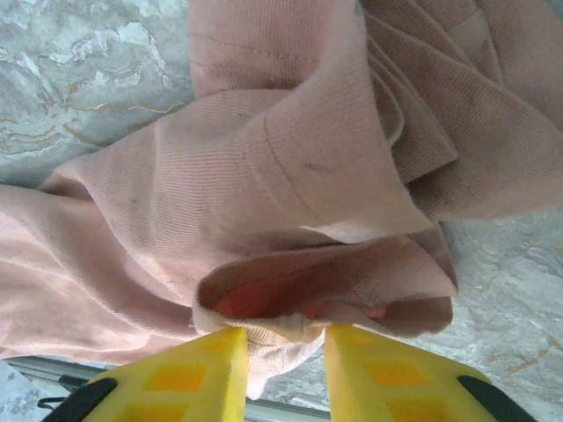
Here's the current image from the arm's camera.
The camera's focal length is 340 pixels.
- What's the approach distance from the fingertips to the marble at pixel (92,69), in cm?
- approx. 7 centimetres
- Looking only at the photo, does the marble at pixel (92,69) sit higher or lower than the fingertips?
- higher
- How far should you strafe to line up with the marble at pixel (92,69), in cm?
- 7 centimetres left
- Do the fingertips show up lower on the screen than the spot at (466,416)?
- no
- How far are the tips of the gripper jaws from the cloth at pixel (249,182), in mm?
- approx. 46 millimetres
